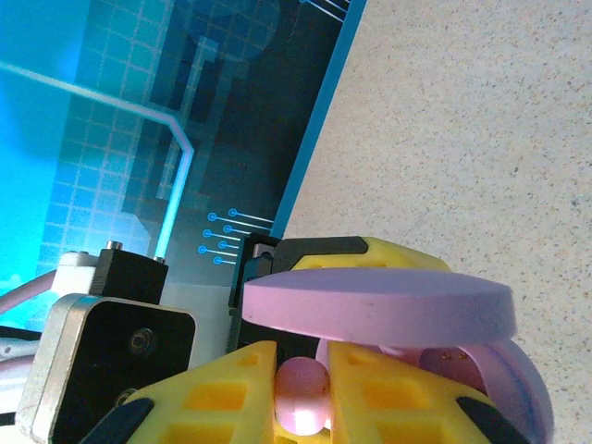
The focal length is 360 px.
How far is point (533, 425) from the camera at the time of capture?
0.228ft

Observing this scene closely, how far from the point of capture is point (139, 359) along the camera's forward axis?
11.1cm

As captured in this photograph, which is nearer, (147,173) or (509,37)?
(509,37)

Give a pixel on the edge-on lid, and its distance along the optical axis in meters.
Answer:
(379,310), 0.059 meters

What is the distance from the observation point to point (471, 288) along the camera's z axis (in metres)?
0.06

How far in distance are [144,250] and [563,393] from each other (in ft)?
2.18

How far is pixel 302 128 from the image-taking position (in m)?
0.76

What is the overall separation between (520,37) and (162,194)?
1.948 feet

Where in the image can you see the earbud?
(301, 402)

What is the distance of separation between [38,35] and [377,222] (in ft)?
1.86

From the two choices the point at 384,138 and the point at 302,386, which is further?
the point at 384,138

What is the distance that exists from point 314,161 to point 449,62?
0.30 meters

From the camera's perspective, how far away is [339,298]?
62 millimetres

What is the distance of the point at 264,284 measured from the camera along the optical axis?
0.08 meters

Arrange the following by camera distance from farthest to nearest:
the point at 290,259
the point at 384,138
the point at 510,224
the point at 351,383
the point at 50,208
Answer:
1. the point at 50,208
2. the point at 384,138
3. the point at 510,224
4. the point at 290,259
5. the point at 351,383

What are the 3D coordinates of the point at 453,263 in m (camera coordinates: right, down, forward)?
(0.171, 0.041, 0.395)

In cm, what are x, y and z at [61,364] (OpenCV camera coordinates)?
(-6.4, 3.8, 9.7)

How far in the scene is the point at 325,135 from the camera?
675 mm

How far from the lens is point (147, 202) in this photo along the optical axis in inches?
26.55
